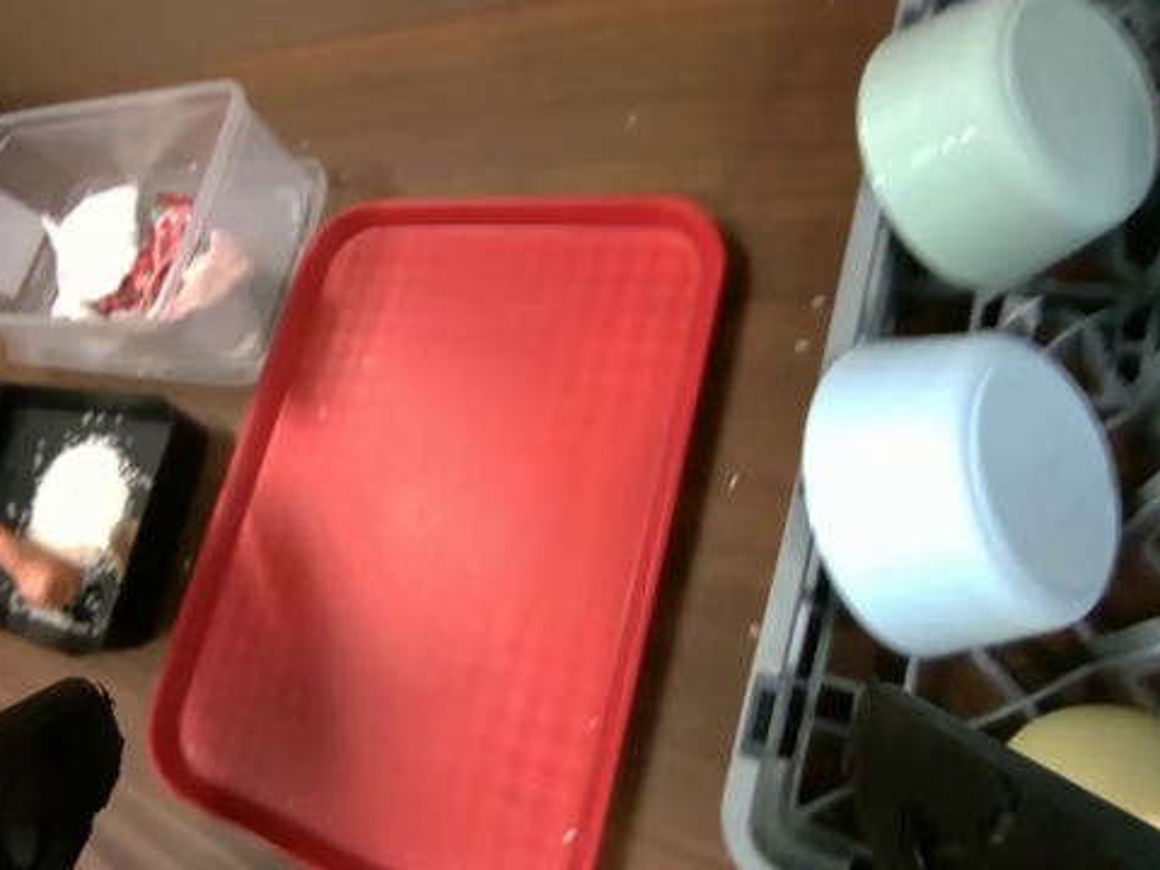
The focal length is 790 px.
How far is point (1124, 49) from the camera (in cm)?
30.0
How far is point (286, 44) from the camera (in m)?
0.691
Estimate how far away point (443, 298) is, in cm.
51.9
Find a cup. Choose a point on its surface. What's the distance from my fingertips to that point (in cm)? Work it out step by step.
Where the fingertips would meet: at (476, 720), depth: about 9.5 cm
Cup: at (1008, 122), depth: about 27.5 cm
Ahead = object depth - fingertip depth = 27.5 - 9.5 = 18.0 cm
Right of the fingertips: about 18.8 cm
Down from the fingertips: about -14.5 cm
Straight-line distance = sqrt(ahead^2 + right^2 + down^2) = sqrt(18.0^2 + 18.8^2 + (-14.5)^2) = 29.8 cm
